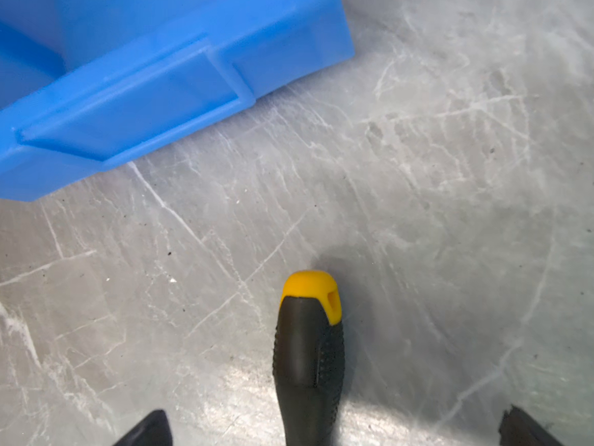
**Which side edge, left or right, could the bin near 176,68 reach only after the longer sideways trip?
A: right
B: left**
A: right

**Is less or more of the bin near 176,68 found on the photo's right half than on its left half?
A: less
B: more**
A: less

